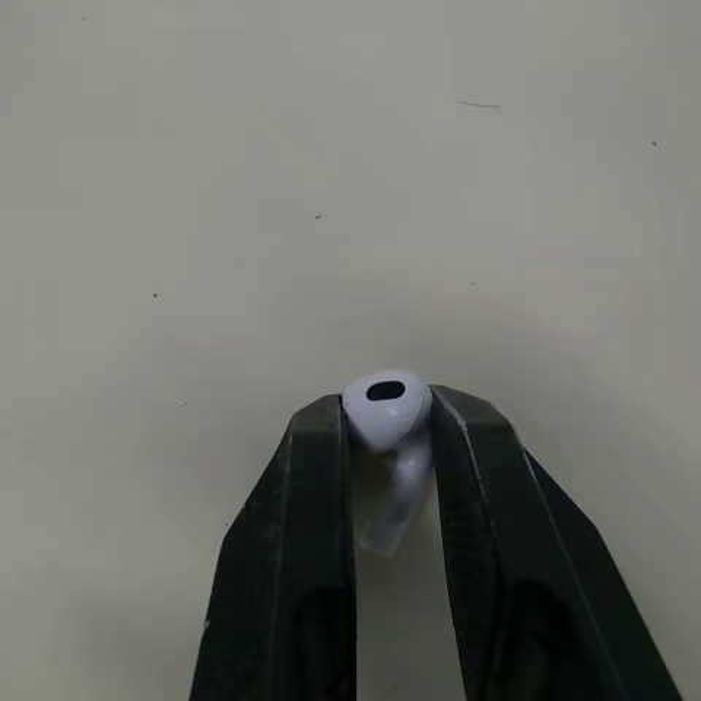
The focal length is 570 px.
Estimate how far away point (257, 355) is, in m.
0.102
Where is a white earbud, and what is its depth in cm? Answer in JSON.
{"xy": [389, 405], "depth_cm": 9.1}
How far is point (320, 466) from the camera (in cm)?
7.1
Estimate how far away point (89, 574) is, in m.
0.090
